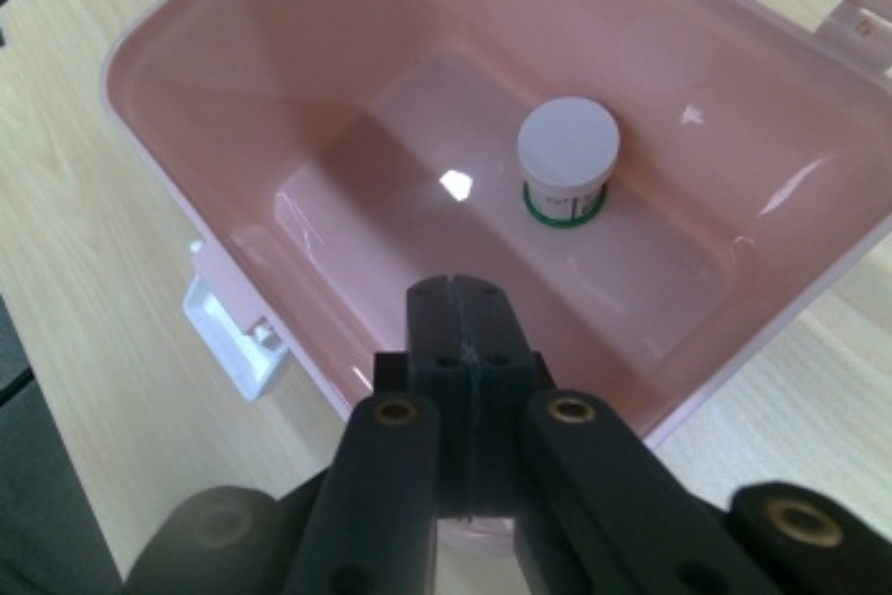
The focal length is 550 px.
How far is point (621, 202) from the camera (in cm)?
26.8
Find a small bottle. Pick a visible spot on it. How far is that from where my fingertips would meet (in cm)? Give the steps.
Where the fingertips would meet: at (446, 321), depth ≈ 11.2 cm
Small bottle: at (570, 138), depth ≈ 22.8 cm
Forward = object depth − fingertip depth = 22.8 − 11.2 = 11.6 cm
Right of the fingertips ≈ 6.1 cm
Down from the fingertips ≈ -6.9 cm
Straight-line distance = √(forward² + right² + down²) = √(11.6² + 6.1² + (-6.9)²) = 14.8 cm
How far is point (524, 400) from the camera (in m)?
0.082
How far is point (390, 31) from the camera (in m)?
0.288
